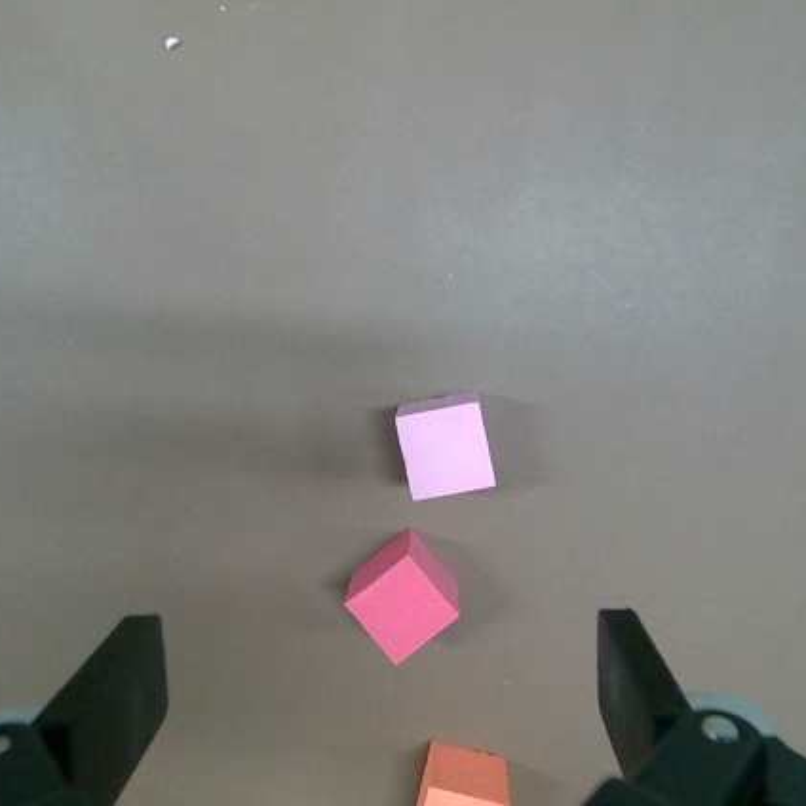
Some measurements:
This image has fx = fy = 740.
claw tip to the pink block at x=441, y=436 distance ... 35 centimeters
the pink foam cube at x=403, y=592 depth (from camera) ... 52 centimeters
